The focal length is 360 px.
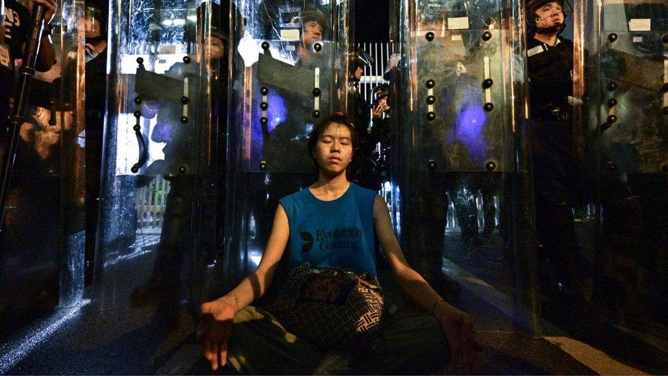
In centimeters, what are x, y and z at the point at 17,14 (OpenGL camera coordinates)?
(-236, 130, -265)

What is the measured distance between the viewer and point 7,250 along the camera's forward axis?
2.72m

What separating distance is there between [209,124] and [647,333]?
3552 millimetres

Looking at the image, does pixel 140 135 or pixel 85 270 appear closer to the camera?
pixel 140 135

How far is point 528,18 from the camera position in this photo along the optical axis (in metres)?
3.46

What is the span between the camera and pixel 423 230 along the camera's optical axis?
9.03 feet

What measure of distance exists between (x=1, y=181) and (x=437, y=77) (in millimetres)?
3059

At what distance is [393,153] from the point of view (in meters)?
3.23

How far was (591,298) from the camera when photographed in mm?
2744

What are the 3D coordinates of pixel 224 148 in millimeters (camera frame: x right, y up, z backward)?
(-1184, 428, -3828)

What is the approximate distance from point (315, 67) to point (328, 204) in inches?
56.9

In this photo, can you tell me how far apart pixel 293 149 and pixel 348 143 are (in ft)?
3.17

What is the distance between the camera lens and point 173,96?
9.56 ft

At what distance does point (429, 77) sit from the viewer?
109 inches

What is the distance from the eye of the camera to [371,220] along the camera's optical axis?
184 centimetres

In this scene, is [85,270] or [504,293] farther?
[85,270]

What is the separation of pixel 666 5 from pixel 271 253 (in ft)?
11.4

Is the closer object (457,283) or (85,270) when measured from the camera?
(457,283)

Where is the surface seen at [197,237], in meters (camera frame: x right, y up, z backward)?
(-1.10, -0.40, -2.87)

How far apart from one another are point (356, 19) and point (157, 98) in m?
4.15

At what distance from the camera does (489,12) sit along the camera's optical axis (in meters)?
2.76
